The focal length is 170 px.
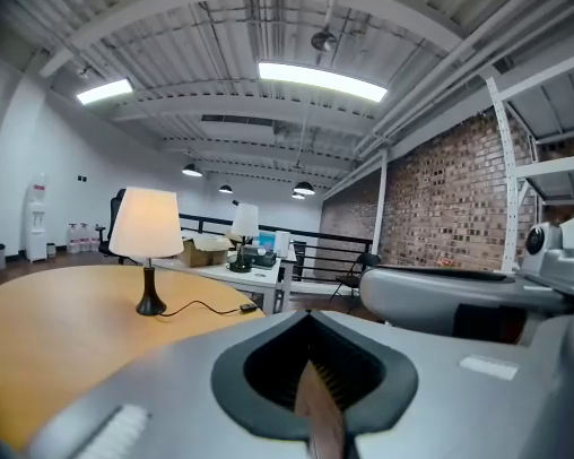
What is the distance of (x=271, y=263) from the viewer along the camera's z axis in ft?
3.577

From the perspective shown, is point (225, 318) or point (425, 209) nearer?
point (225, 318)

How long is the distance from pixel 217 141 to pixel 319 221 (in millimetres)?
3705

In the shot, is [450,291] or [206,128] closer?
[450,291]

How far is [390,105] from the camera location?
71.85 inches

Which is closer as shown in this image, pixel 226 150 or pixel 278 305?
pixel 278 305

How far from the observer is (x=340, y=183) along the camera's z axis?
14.292 feet

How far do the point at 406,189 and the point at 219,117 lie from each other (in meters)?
3.303

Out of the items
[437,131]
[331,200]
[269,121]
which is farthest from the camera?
[331,200]

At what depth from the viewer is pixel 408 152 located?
1.940 m

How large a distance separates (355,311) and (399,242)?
1.138 meters

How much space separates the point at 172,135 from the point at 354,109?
454.9cm

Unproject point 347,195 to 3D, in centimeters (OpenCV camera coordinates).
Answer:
(157.1, -90.7, 422.0)

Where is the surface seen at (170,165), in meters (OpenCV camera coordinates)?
(-3.641, -1.928, 4.613)

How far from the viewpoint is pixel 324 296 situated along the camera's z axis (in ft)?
8.430

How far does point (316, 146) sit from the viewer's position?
138.41 inches

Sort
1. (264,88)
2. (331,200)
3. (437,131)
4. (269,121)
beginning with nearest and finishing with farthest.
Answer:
1. (437,131)
2. (264,88)
3. (269,121)
4. (331,200)

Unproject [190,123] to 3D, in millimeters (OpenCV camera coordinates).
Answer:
(-2239, -2359, 3272)

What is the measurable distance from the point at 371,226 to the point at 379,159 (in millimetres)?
1243

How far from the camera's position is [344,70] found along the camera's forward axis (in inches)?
58.72

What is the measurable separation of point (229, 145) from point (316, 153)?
224.7 cm

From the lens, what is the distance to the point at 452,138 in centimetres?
117.3

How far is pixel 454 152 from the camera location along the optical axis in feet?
3.825
